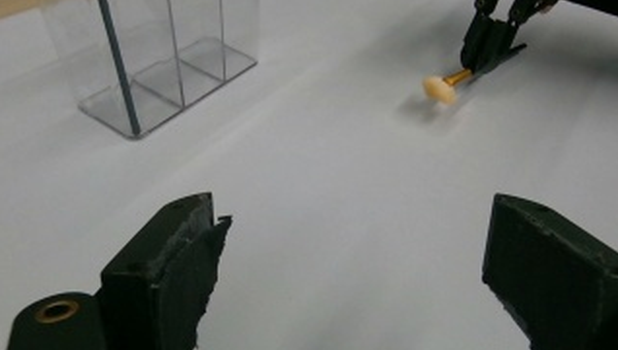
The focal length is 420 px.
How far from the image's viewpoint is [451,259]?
22.8cm

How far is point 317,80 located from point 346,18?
113mm

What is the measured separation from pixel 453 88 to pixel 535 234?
264mm

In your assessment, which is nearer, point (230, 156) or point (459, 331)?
point (459, 331)

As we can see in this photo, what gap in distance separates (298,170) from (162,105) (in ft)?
0.318

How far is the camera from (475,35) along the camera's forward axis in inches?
12.81

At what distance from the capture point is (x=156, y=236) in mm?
79

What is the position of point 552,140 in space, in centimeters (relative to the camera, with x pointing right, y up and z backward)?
(18.1, 2.5, -31.0)

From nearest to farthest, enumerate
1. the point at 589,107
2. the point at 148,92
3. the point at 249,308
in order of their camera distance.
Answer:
the point at 249,308 → the point at 148,92 → the point at 589,107

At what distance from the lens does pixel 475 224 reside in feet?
0.809

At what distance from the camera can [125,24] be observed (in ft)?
0.724

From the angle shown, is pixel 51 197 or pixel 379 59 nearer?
pixel 51 197

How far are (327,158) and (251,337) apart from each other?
12.6 centimetres

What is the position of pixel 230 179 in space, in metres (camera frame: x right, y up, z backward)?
(-0.047, -0.003, -0.253)

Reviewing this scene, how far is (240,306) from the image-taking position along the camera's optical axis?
0.197m

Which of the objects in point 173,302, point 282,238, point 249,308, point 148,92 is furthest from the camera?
point 148,92

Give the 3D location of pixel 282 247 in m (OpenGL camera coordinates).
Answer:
(-0.014, -0.039, -0.223)

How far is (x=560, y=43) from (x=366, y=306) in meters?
0.366

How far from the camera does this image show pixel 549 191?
0.273 metres

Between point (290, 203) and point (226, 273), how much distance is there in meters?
0.057

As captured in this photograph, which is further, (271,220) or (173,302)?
(271,220)

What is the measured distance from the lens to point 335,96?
0.322 metres

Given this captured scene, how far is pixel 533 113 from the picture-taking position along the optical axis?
0.332 metres
